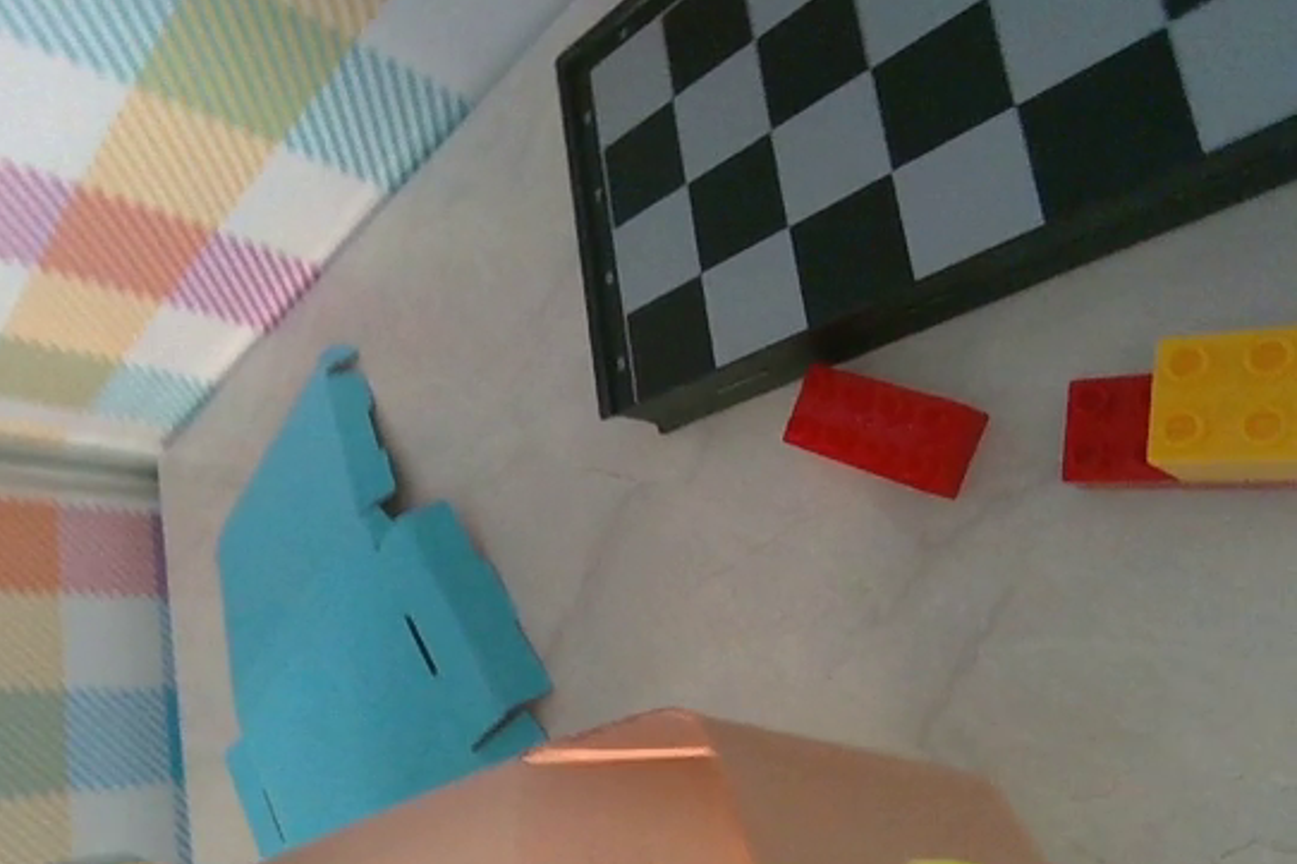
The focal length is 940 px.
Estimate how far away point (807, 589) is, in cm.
36.9
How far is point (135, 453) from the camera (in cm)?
87.8
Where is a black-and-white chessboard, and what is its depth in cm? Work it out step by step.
Location: (821, 166)
Endpoints: (577, 204), (1226, 204)
Apparent span = 1226 − 577 = 649 px
Real span ≈ 23.7 cm
Depth = focal length × real span / apparent span = 940 × 23.7 / 649 = 34.3 cm
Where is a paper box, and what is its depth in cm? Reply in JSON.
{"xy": [640, 836], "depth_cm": 17.4}
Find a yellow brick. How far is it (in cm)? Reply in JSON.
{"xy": [1226, 388], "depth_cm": 22.3}
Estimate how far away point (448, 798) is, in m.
0.21
